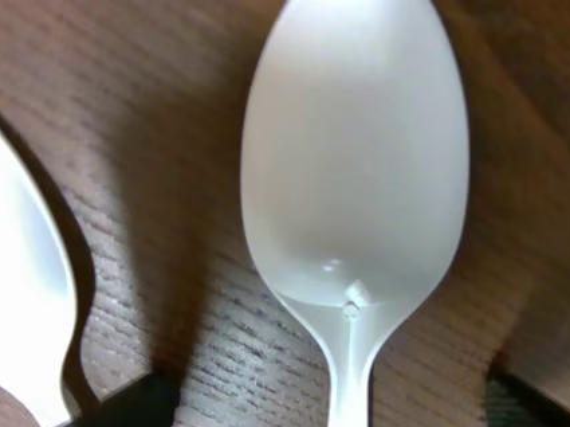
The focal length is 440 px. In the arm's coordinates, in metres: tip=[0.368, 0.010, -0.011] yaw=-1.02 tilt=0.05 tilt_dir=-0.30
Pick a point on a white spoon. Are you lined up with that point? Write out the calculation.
White spoon: pixel (354, 176)
Where the gripper would land: (319, 393)
Offset right in the image ≈ 0.006 m
Offset up in the image ≈ 0.049 m
Image right, in the arm's axes = (cos(yaw), sin(yaw)) = (cos(-1.02), sin(-1.02)) = (0.523, -0.852)
Image up, in the arm's axes = (-sin(yaw), cos(yaw)) = (0.852, 0.523)
Move = offset right × image right + offset up × image up = 0.006 × (0.523, -0.852) + 0.049 × (0.852, 0.523) = (0.045, 0.021) m
Target = tip + move = (0.368, 0.010) + (0.045, 0.021) = (0.413, 0.031) m
Distance to move = √(0.045² + 0.021²) = 0.050 m
Lined up (within 0.02 m)? 0.050 ≥ 0.02, so no
